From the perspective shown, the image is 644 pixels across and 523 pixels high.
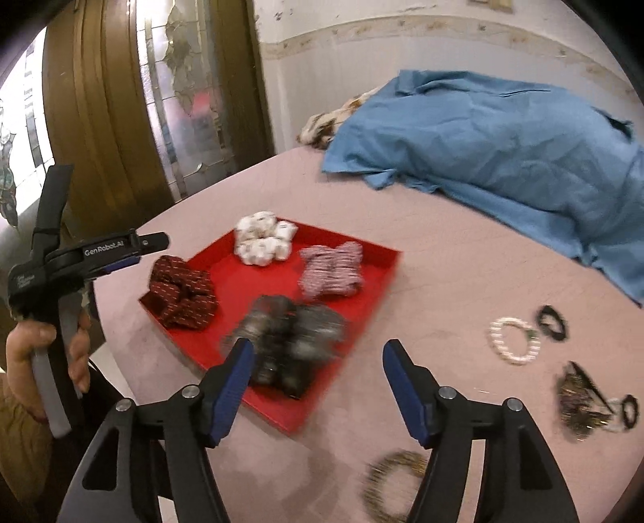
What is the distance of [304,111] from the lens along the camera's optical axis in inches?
39.80

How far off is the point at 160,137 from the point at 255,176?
0.517m

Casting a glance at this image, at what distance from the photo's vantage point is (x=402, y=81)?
604mm

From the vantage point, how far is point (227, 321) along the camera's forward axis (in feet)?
0.864

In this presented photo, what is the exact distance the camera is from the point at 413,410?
6.9 cm

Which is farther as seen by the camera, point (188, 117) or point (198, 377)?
point (188, 117)

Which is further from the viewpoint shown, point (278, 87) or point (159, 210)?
point (278, 87)

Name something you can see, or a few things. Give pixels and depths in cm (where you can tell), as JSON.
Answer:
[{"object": "pearl bracelet", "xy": [513, 339]}, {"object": "red tray", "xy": [249, 282], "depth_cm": 31.0}, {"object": "wooden door", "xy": [104, 140]}, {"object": "blue cloth", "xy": [502, 153], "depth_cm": 36.3}, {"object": "beaded clip", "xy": [579, 398]}, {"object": "blurred grey-black scrunchie", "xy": [290, 337], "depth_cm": 17.7}]

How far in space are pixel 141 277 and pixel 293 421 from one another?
0.365m

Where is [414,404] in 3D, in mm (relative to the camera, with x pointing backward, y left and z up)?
(-70, -32, -42)

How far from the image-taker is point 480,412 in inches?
2.39

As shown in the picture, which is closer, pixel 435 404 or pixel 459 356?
pixel 435 404

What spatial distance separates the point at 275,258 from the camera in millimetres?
335

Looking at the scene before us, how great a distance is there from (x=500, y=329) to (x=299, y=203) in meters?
0.417

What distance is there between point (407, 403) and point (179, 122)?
113.1 cm

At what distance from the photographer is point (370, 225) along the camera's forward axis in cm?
40.5

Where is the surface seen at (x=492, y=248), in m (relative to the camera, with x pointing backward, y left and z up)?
(-0.338, -0.295, 0.050)

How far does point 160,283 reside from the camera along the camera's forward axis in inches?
9.71
